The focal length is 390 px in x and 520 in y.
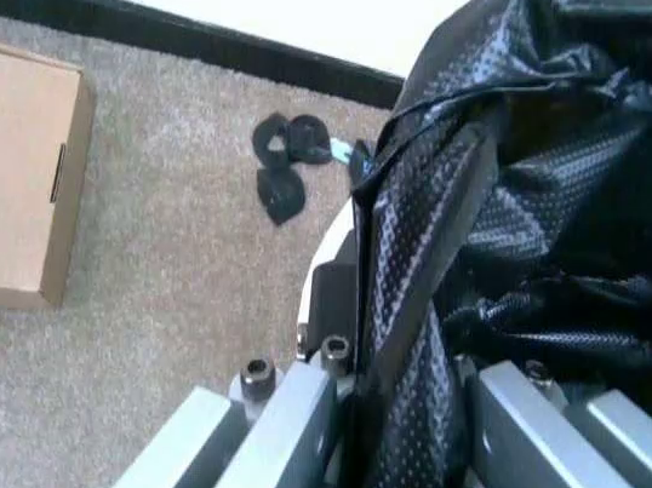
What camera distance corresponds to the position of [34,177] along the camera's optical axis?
387mm

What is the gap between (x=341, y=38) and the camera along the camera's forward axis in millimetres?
514

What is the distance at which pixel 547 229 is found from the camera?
0.323 feet

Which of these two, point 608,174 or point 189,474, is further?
point 608,174

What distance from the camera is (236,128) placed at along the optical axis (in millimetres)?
535

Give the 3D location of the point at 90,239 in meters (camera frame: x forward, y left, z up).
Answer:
(0.440, 0.263, 0.004)

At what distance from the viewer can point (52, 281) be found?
0.39 m

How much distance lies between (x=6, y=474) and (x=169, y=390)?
0.473 feet

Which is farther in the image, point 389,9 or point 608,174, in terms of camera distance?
point 389,9

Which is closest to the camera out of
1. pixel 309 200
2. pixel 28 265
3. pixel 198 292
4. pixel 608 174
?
pixel 608 174

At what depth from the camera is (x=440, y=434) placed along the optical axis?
0.259ft

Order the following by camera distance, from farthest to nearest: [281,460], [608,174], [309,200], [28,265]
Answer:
[309,200]
[28,265]
[608,174]
[281,460]

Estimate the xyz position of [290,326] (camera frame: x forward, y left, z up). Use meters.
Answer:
(0.484, 0.044, -0.076)

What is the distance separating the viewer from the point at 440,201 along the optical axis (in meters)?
0.09

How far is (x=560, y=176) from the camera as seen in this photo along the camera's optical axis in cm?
9.4

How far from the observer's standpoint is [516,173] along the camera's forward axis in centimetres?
9.4

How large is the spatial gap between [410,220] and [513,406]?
0.04 metres

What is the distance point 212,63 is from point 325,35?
159mm

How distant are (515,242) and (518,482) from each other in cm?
4.7

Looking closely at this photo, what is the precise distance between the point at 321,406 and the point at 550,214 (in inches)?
2.65

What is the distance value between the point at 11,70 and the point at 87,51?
0.11 m

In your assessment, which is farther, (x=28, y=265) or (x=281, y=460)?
(x=28, y=265)

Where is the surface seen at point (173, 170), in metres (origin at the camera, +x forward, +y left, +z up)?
(0.492, 0.189, 0.069)
